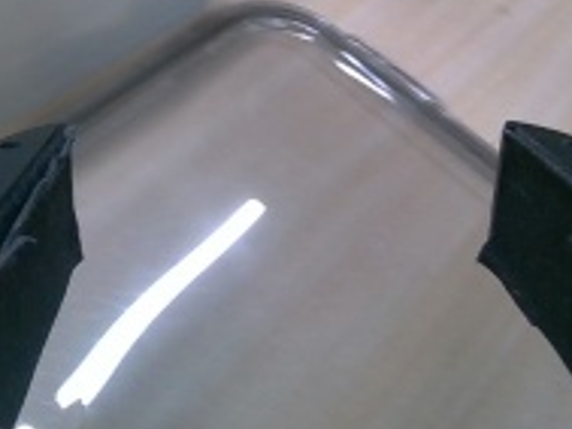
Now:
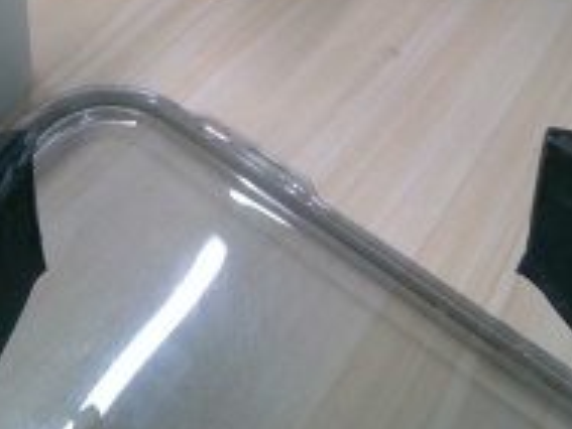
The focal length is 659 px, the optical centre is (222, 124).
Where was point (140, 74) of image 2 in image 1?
out of view
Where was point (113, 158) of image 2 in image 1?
[280, 59]
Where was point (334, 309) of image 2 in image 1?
[458, 198]
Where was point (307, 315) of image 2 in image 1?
[437, 199]
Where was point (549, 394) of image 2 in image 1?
out of view
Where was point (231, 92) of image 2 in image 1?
[372, 23]
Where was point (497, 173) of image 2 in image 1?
out of view
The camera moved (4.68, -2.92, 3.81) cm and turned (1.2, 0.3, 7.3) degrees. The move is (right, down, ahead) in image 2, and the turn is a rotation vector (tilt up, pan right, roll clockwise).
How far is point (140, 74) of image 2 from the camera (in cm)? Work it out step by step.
Match in image 1: out of view, so can't triangulate
Depth ≈ 20.9 cm
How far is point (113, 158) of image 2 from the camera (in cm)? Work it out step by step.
Match in image 1: (280, 59)
Lens distortion: small
Without the rotation = (280, 59) rotated by (-1.2, -0.3, -7.3) degrees = (269, 66)
Parallax in x = 269 - 113 = 156 px
Pixels from centre = 269 - 222 = 47 px
Depth = (focal length * move right - pixels from centre * move ahead) / parallax = (659 * 4.68 - 47 * 3.81) / 156 = (3084.12 - 179.07) / 156 = 2905.05 / 156 = 18.6 cm
